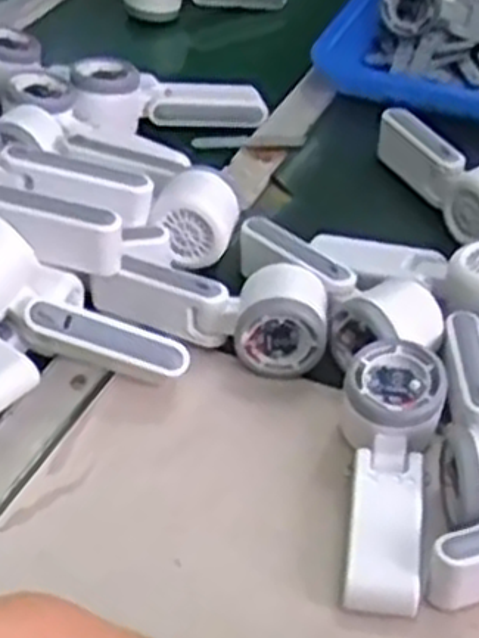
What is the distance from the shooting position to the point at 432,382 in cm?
57.8

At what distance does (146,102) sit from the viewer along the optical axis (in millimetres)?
875

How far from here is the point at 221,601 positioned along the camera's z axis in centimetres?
51.7

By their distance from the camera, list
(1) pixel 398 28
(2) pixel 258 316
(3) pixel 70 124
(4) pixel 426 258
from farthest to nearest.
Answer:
(1) pixel 398 28 > (3) pixel 70 124 > (4) pixel 426 258 > (2) pixel 258 316

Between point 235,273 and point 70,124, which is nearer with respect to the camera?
point 235,273

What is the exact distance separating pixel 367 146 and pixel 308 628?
0.462 meters

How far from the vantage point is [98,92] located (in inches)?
33.77

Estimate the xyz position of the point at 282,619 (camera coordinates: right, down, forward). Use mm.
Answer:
(23, 159, 509)

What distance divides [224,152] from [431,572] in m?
0.471

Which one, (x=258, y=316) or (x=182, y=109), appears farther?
(x=182, y=109)

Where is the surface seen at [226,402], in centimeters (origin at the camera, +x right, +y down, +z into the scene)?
(-0.8, 5.4, 63.5)

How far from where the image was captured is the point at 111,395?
2.059 feet

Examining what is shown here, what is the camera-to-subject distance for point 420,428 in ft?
1.879

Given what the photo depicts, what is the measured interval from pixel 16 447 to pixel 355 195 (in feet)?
1.200

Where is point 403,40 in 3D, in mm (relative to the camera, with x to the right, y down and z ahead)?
(150, -251, 977)

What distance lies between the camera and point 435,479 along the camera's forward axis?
0.570 m

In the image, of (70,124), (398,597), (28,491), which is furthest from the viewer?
(70,124)

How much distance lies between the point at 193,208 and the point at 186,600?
0.288 meters

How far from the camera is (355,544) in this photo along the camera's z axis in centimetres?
51.4

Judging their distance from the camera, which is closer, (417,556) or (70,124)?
(417,556)

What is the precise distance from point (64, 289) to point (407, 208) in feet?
0.970

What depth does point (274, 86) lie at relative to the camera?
44.35 inches

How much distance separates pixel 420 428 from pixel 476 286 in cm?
13.0
